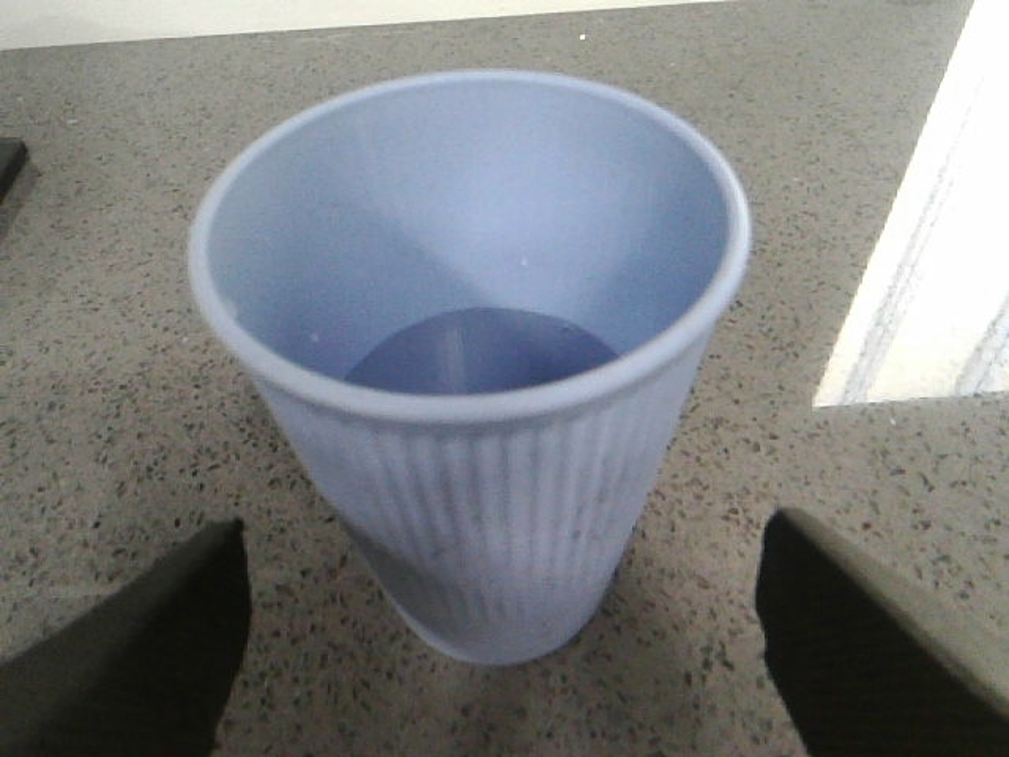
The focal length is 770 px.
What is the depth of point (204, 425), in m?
0.23
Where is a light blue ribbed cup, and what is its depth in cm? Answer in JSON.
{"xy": [418, 197], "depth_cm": 15.6}
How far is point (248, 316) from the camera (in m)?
0.12
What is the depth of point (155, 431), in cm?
22.7
